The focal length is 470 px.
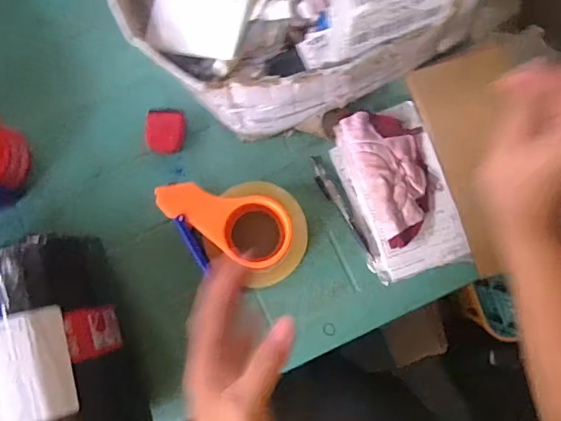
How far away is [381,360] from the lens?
1044mm

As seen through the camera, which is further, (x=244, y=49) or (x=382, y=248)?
(x=382, y=248)

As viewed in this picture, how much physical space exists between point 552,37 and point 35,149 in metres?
0.757

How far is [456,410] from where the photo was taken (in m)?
1.251

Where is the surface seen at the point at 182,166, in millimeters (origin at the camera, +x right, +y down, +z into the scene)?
(-121, -54, 590)

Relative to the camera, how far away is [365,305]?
56.2 cm

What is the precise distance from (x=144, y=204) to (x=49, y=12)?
269 millimetres

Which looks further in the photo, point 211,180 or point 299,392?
point 299,392

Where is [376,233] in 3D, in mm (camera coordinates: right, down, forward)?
(116, 27, 560)

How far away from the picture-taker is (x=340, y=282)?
56.4 cm

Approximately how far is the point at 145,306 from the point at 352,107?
34.8cm

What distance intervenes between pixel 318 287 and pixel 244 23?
30.4 cm

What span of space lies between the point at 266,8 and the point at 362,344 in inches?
31.04

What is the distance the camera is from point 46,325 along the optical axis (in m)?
0.467

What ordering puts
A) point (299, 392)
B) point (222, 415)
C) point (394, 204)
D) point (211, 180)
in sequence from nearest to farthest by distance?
point (222, 415) < point (394, 204) < point (211, 180) < point (299, 392)

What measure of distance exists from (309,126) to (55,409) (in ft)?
1.317

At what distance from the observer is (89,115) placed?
1.983 feet

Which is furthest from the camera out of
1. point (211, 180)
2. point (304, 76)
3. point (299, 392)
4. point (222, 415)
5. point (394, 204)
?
point (299, 392)

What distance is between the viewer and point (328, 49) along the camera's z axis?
42.2cm

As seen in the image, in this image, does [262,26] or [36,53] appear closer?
[262,26]

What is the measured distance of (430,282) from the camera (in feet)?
1.830

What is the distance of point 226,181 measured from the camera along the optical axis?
59.8cm

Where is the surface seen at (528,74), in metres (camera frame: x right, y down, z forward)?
(0.162, -0.089, 0.299)
